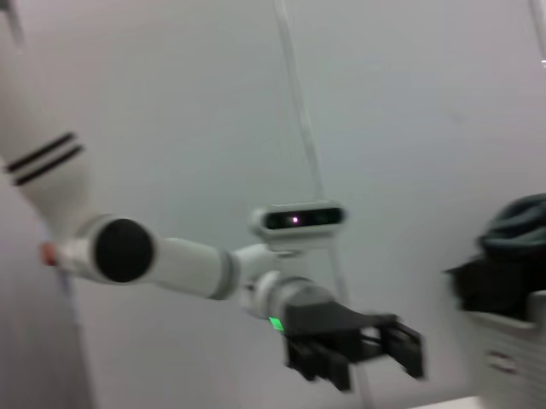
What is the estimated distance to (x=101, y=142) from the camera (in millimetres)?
754

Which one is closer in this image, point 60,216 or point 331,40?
point 60,216

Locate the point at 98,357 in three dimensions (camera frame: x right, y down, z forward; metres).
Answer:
(-0.257, 0.217, 0.744)

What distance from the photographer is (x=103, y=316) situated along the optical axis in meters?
0.745

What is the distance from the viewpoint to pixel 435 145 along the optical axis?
0.773 metres

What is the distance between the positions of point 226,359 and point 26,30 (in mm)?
555

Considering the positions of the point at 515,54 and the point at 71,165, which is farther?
the point at 515,54

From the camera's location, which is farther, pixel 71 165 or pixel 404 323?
pixel 404 323

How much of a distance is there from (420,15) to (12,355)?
3.750 feet

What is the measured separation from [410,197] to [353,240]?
10.7 cm

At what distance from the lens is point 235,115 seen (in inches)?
29.93

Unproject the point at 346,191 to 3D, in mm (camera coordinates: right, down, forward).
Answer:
(101, -22, 767)

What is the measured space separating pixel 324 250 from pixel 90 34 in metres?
0.461

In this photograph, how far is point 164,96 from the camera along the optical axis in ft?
2.481

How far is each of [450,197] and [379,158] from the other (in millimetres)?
120

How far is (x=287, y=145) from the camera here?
76.4cm

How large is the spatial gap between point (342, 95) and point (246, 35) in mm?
165

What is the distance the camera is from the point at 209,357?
2.462 ft

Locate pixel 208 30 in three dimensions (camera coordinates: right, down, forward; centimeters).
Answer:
(-10.2, -25.6, 75.6)

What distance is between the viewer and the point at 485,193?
0.776m

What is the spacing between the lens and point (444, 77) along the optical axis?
0.773 meters
